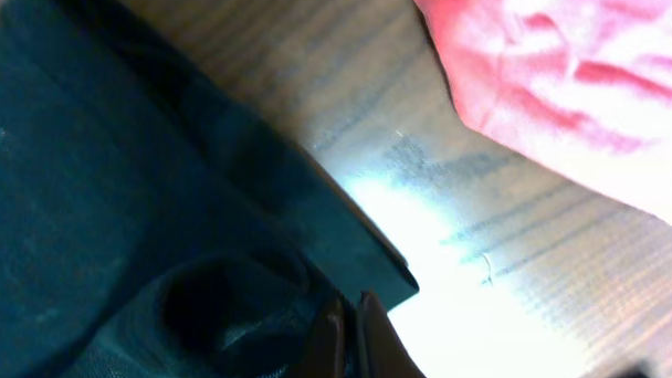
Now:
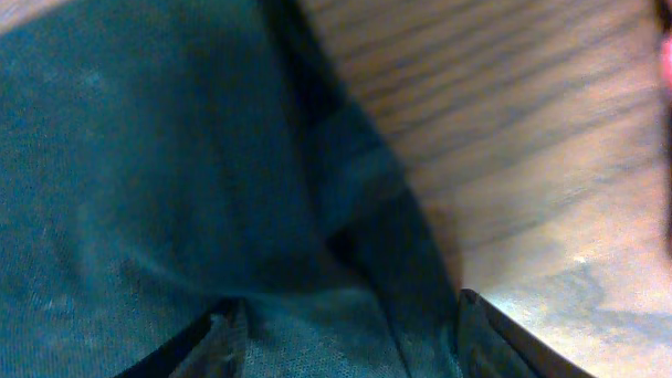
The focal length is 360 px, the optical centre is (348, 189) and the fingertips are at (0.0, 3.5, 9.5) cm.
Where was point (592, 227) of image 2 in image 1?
[400, 108]
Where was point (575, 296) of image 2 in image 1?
[406, 162]
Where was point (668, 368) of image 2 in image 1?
[486, 192]
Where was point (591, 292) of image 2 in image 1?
[416, 155]
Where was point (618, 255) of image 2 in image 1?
[424, 123]
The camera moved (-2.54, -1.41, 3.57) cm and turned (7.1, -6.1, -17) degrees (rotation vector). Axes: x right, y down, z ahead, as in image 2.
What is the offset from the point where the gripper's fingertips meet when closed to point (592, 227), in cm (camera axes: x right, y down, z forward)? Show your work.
In image 1: (400, 108)
Lens distortion: small
Without the rotation = (400, 108) rotated by (-7.1, 6.1, 17) degrees = (453, 176)
Parallax in x = 453 - 592 = -139 px
Pixels from centre = 453 - 348 = 105 px
Depth = (focal length × move right - pixels from centre × move ahead) / parallax = (360 × (-2.54) - 105 × 3.57) / (-139) = (-914.4 - 374.85) / (-139) = -1289.25 / (-139) = 9.3 cm
Right of the camera = (x - centre x) × depth / focal length = (592 - 348) × 9.3 / 360 = 6.3 cm
Down from the camera = (y - centre y) × depth / focal length = (227 - 189) × 9.3 / 360 = 1.0 cm
From the fingertips = (right, down, depth) - fingertips = (6.3, 1.0, 9.3) - (0.0, 3.5, 9.5) = (6.3, -2.5, -0.2) cm
Would closing now pinch that exact spot? no
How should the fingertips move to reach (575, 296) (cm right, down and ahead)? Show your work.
In image 1: (406, 162)
Lens distortion: small
Without the rotation = (406, 162) rotated by (-7.1, 6.1, 17) degrees = (445, 230)
Parallax in x = 445 - 575 = -130 px
Pixels from centre = 445 - 348 = 97 px
Depth = (focal length × move right - pixels from centre × move ahead) / parallax = (360 × (-2.54) - 97 × 3.57) / (-130) = (-914.4 - 346.29) / (-130) = -1260.69 / (-130) = 9.7 cm
Right of the camera = (x - centre x) × depth / focal length = (575 - 348) × 9.7 / 360 = 6.1 cm
Down from the camera = (y - centre y) × depth / focal length = (296 - 189) × 9.7 / 360 = 2.9 cm
From the fingertips = (right, down, depth) - fingertips = (6.1, 2.9, 9.7) - (0.0, 3.5, 9.5) = (6.1, -0.6, 0.2) cm
Would closing now pinch that exact spot? no
